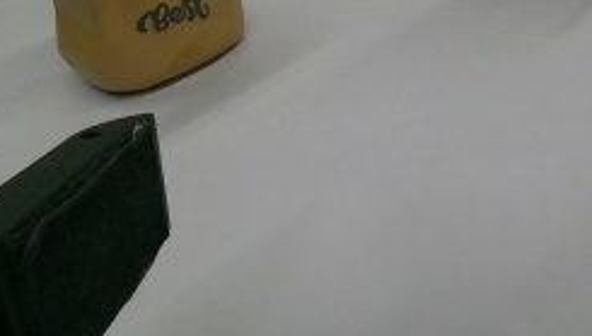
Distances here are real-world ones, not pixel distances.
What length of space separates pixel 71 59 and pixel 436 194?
0.171 metres

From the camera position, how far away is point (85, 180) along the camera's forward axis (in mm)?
78

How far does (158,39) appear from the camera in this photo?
0.233 m

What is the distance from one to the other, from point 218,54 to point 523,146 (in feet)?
0.500

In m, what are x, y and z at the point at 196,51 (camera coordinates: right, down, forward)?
(-0.044, -0.053, 0.247)

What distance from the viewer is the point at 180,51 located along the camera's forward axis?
241 mm

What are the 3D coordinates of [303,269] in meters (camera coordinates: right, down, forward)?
(0.003, 0.030, 0.162)

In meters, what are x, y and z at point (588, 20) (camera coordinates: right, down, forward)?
(0.143, -0.072, 0.234)

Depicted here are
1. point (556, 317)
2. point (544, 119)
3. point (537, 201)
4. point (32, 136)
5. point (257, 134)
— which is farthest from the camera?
point (32, 136)

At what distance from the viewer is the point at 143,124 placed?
0.093 metres

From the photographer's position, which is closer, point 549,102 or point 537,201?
point 537,201

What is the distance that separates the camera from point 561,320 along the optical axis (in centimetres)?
13.4

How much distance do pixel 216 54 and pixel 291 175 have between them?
0.303ft

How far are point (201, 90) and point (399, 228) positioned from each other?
0.119m

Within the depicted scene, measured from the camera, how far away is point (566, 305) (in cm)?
13.7

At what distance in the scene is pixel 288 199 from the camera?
0.604 feet

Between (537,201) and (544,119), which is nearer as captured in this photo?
(537,201)

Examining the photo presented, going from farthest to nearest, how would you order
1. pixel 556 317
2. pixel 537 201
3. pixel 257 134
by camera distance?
pixel 257 134, pixel 537 201, pixel 556 317

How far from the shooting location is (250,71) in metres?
0.248

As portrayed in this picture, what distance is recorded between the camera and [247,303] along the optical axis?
158 millimetres

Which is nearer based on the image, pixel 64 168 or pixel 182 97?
pixel 64 168

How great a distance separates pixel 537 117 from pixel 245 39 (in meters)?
0.149

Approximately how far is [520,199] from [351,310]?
0.067 metres
